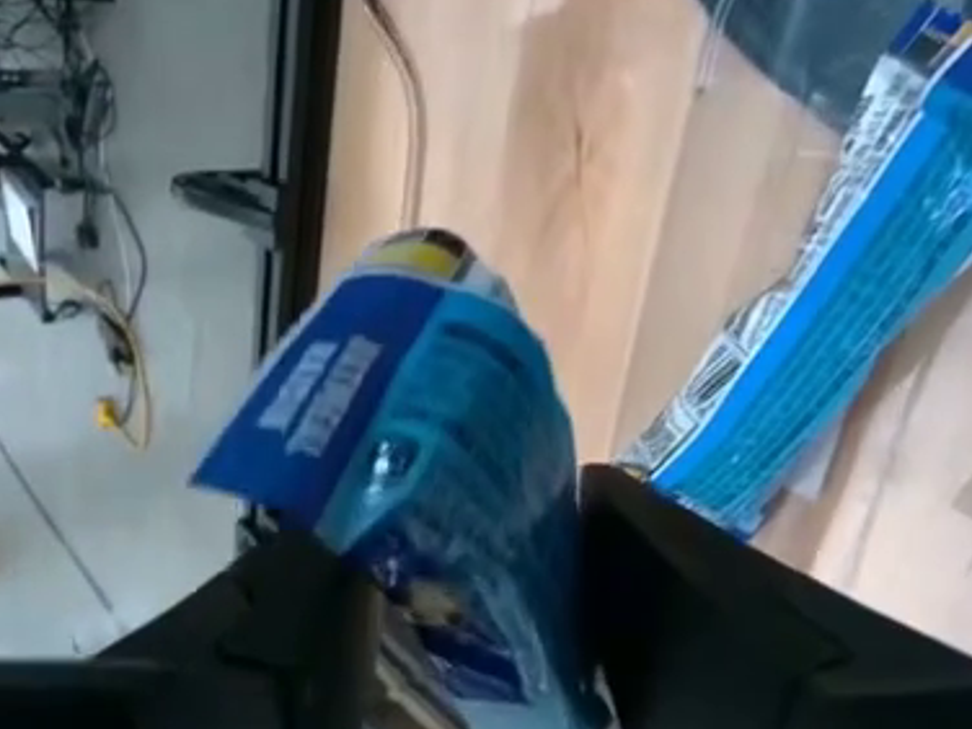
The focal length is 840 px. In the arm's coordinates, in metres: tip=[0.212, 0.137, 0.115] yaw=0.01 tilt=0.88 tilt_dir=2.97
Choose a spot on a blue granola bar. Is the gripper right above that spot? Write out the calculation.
Blue granola bar: at (417, 445)
Spot straight below the gripper: (860, 377)
Error right in the image ≈ 0.019 m, after correcting for the viewing angle (in raw pixels, the point is left of the landing spot)
Error up in the image ≈ 0.019 m, after correcting for the viewing angle (in raw pixels, the point is below the landing spot)
Image right, in the arm's axes = (cos(yaw), sin(yaw)) = (cos(0.01), sin(0.01)) = (1.000, 0.010)
Image up, in the arm's axes = (-sin(yaw), cos(yaw)) = (-0.010, 1.000)
Move = error right × image right + error up × image up = 0.019 × (1.000, 0.010) + 0.019 × (-0.010, 1.000) = (0.019, 0.019) m
New position = tip + move = (0.212, 0.137) + (0.019, 0.019) = (0.231, 0.156) m
Length of the move = √(0.019² + 0.019²) = 0.027 m
Lined up (within 0.02 m)? 0.027 ≥ 0.02, so no
